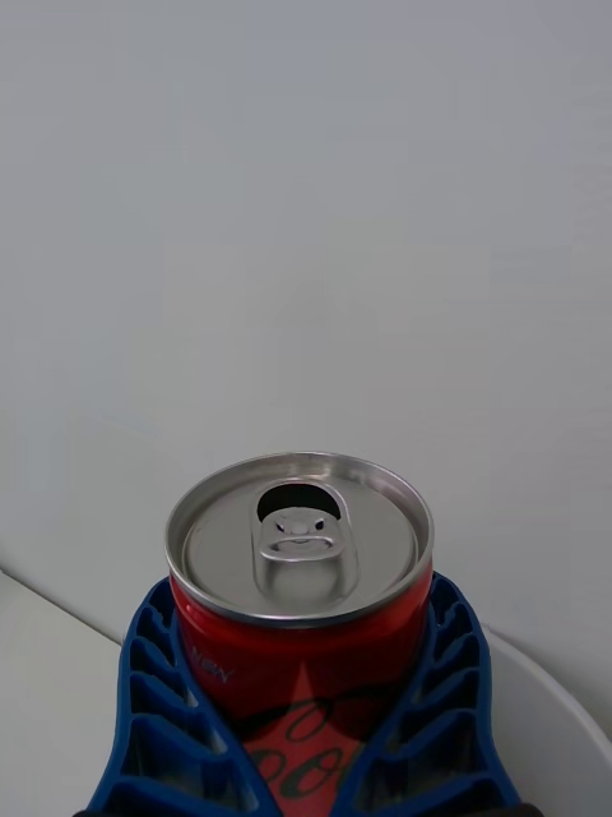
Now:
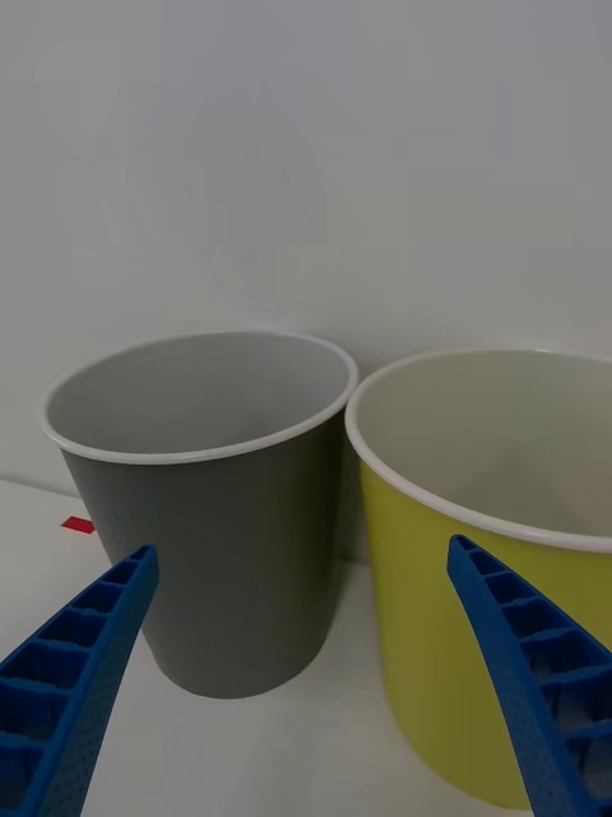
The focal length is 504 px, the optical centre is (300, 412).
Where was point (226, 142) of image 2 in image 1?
[422, 356]
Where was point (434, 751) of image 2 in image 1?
out of view
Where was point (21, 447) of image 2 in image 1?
[99, 598]
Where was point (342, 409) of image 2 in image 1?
out of view
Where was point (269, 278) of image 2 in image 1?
[467, 553]
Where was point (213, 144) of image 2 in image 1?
[398, 354]
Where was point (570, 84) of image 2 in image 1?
out of view
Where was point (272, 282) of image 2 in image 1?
[471, 558]
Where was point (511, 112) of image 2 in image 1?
out of view
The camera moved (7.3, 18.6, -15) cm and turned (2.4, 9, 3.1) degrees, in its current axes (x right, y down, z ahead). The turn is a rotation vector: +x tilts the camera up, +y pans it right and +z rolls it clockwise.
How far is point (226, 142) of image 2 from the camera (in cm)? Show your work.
Same point in image 1: (422, 356)
Lens distortion: small
Corrected for the turn = (422, 356) rotated by (-2.4, -9, -3.1) degrees = (338, 374)
Shift in y = 374 - 142 = 232 px
Pixels from centre = 374 - 412 = -38 px
Depth = (focal length × move down - pixels from centre × move ahead) / shift = (504 × 18.6 - (-38) × (-15)) / 232 = (9374.4 - 570) / 232 = 8804.4 / 232 = 37.9 cm
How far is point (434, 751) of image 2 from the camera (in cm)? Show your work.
Same point in image 1: out of view, so can't triangulate
Estimated depth ≈ 31.0 cm
